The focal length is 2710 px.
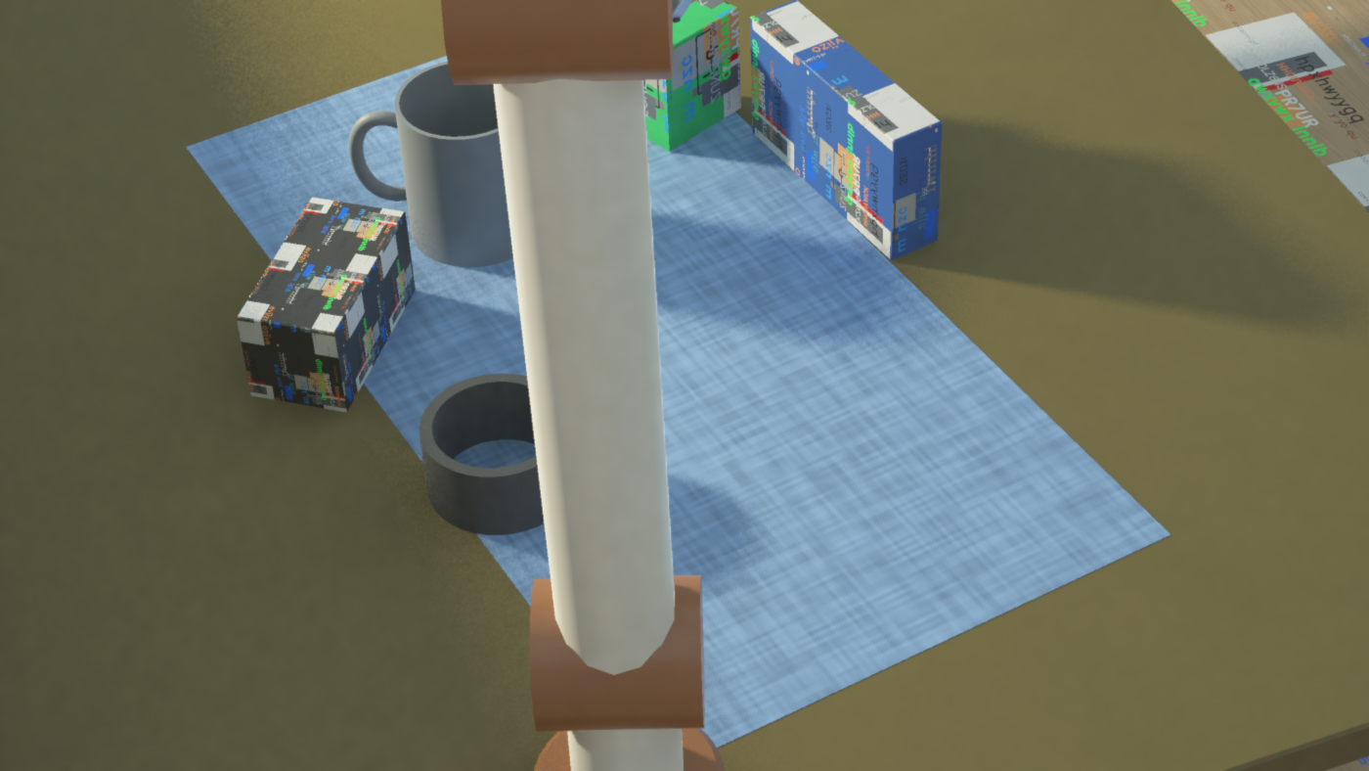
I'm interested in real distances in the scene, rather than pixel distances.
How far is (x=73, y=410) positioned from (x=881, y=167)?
537mm

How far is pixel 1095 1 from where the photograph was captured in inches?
79.11

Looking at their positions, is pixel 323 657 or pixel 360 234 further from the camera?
pixel 360 234

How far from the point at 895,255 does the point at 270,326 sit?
0.41 m

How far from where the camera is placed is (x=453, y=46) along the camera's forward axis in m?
1.01

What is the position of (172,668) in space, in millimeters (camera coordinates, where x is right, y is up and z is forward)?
(-291, -161, 1543)

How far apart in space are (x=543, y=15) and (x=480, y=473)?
612 mm

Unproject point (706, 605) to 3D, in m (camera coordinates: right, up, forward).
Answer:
(0.013, -0.127, 1.565)

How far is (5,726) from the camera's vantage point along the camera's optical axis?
151.5 cm

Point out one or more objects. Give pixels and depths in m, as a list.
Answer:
- mug (445, 168): 1.749 m

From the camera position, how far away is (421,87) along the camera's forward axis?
1794 millimetres

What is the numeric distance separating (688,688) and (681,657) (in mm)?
16

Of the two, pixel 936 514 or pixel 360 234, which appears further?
pixel 360 234

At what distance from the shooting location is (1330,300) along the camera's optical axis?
1.75m

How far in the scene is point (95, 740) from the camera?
1.50 metres

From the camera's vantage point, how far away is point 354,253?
1.71 m

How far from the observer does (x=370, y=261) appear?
170.4 centimetres

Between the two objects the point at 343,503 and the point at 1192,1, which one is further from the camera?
the point at 1192,1
